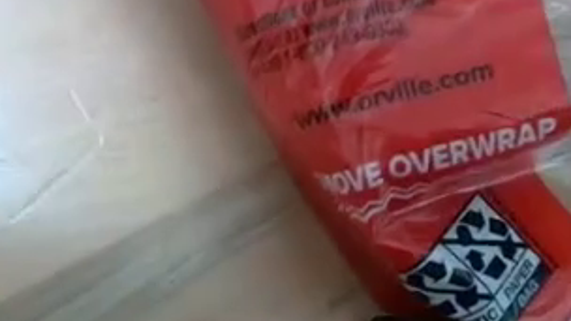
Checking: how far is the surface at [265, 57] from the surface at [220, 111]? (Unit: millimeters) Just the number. 19
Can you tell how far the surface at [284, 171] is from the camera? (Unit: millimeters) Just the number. 110
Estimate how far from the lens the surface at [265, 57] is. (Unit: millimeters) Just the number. 92
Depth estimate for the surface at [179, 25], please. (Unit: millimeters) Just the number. 108
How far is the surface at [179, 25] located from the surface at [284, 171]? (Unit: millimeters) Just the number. 30
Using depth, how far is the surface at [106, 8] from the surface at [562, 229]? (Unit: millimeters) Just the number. 84
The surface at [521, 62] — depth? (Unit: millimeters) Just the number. 97
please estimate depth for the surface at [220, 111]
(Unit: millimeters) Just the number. 107
